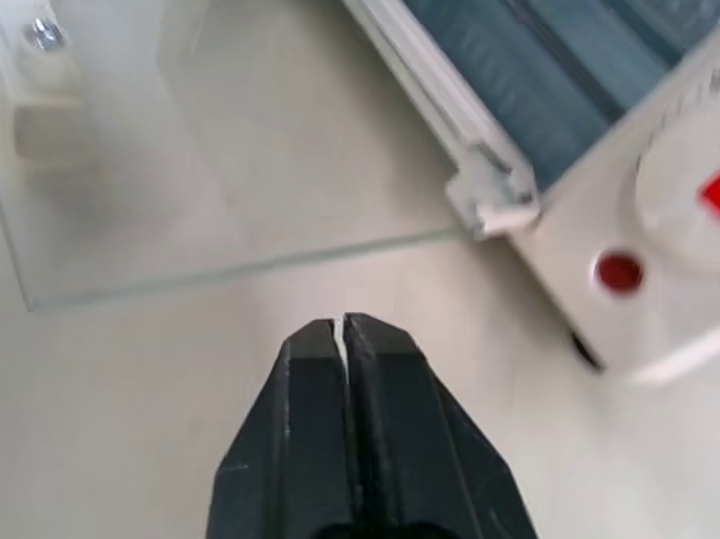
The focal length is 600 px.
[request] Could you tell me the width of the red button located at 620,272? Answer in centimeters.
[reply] 1.3 centimeters
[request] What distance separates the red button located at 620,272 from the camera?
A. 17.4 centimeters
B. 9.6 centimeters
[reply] A
